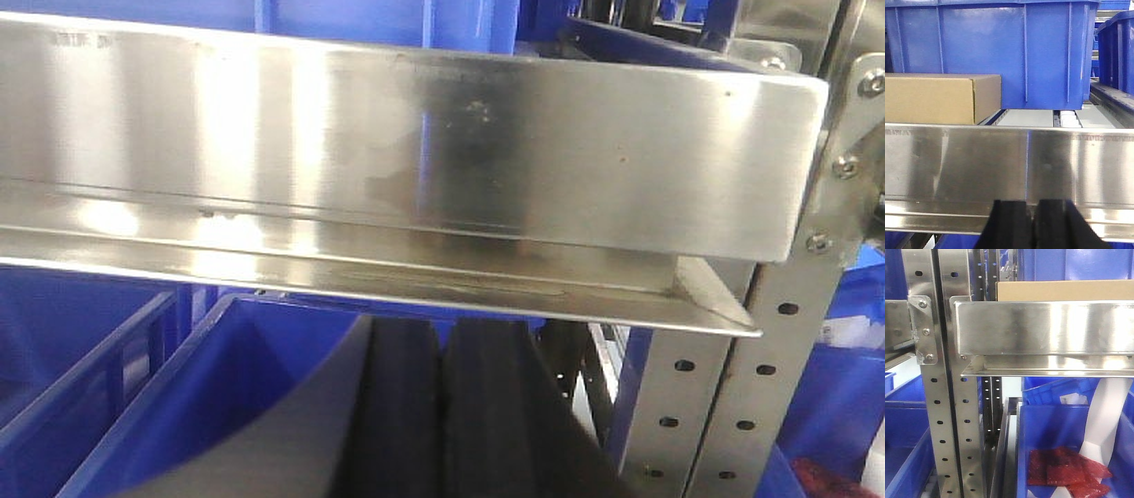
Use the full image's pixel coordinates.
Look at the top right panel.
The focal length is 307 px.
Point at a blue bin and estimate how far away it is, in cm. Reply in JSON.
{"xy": [989, 50], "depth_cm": 45.0}
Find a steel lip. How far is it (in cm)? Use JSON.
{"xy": [1029, 166], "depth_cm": 25.2}
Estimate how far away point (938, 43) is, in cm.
45.7
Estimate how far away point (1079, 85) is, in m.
0.448
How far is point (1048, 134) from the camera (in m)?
0.243
